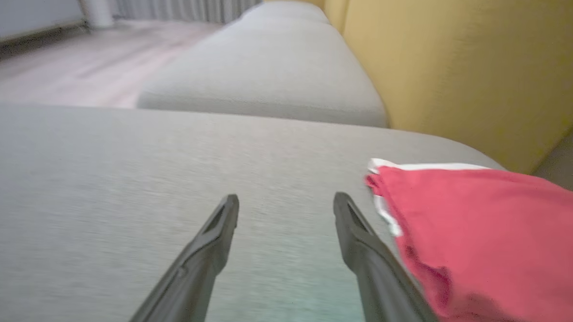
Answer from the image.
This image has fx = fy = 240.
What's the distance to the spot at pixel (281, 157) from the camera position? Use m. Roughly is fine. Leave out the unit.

0.26

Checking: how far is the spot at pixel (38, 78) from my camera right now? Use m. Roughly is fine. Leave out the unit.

1.42

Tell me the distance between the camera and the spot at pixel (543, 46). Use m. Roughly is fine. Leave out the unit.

0.36

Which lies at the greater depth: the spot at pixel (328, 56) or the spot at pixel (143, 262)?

spot at pixel (328, 56)

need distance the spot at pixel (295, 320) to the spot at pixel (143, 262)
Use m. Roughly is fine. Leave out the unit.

0.10

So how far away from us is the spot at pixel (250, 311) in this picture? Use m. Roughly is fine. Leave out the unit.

0.13

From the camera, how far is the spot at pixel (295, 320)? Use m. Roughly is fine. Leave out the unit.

0.13

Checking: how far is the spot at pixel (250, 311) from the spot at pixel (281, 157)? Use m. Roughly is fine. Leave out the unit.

0.16

